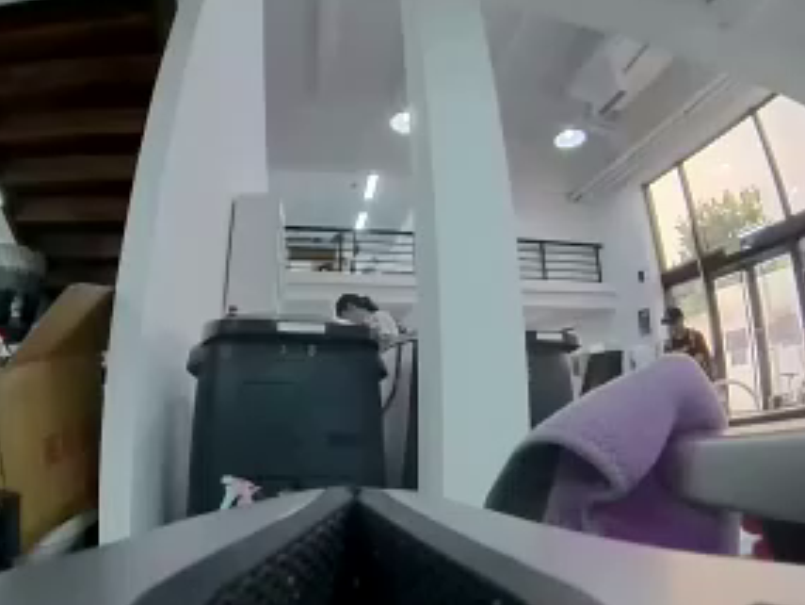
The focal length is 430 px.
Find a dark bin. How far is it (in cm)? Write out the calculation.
Pixel: (289, 391)
Edges: (193, 415), (379, 415)
Size in the image = 379 - 193 = 186 px
Real size ≈ 52.0 cm
Distance = focal length * real size / size in the image = 430 * 52.0 / 186 = 120.2 cm
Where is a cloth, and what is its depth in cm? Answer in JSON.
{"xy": [586, 470], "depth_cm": 14.5}
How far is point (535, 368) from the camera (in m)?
1.396
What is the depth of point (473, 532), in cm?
8.0
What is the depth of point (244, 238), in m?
2.279
